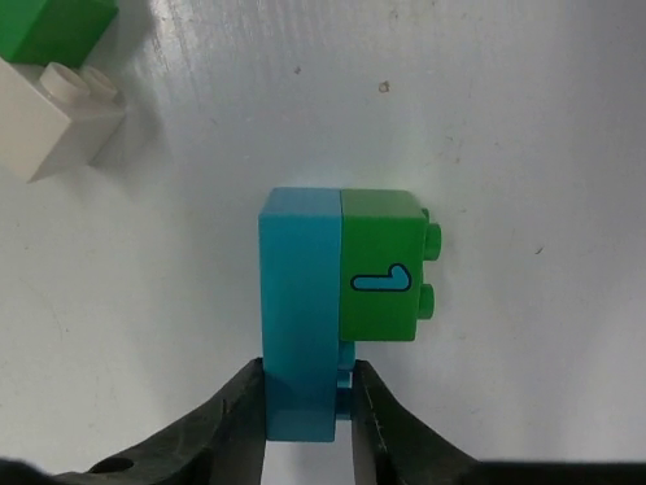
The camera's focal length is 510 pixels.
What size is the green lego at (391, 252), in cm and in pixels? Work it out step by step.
Real span: about 3.9 cm
Opposite edges: (390, 340), (392, 191)
Span in the image = sqrt((392 - 390)^2 + (340 - 191)^2) = 149 px
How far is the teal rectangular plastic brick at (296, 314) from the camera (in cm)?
11.9
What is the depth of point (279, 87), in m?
0.132
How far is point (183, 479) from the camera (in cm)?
6.9
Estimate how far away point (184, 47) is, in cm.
12.9
